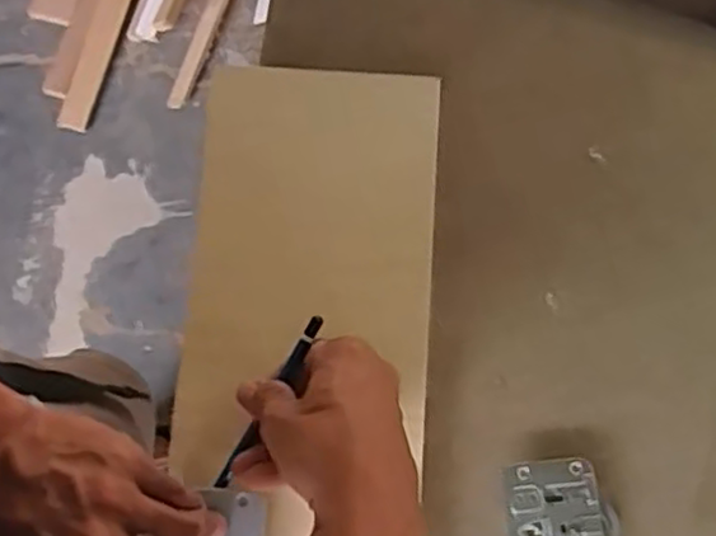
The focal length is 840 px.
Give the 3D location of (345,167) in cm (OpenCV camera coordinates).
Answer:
(-0.8, -6.4, 53.7)

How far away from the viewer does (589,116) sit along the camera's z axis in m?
0.561

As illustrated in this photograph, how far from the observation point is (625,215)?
549 mm

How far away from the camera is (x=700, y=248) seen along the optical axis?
0.537 metres

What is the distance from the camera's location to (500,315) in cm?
54.0

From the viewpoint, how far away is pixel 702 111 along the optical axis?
56.1cm

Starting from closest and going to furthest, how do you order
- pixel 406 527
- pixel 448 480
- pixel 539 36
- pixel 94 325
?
pixel 406 527 < pixel 448 480 < pixel 539 36 < pixel 94 325

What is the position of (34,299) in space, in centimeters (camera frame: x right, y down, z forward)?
(-51.1, 5.0, 135.5)

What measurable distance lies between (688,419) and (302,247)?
0.862 ft

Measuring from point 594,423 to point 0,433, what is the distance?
1.107ft

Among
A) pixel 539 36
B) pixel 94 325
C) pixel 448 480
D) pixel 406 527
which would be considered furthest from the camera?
pixel 94 325

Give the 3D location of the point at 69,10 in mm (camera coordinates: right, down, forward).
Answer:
(-492, -438, 1484)

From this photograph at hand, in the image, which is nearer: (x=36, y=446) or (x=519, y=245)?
(x=36, y=446)

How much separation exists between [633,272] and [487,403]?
128 mm

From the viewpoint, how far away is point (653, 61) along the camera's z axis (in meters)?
0.572

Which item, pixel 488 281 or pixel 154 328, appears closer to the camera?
pixel 488 281

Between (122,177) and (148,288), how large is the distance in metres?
0.202

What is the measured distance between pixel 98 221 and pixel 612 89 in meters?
1.027

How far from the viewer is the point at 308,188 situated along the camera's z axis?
0.531 meters

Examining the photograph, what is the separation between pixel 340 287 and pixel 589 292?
162 millimetres

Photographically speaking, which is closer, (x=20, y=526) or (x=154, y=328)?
(x=20, y=526)

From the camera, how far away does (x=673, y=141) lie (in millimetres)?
556

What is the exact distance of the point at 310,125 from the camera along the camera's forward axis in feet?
1.778
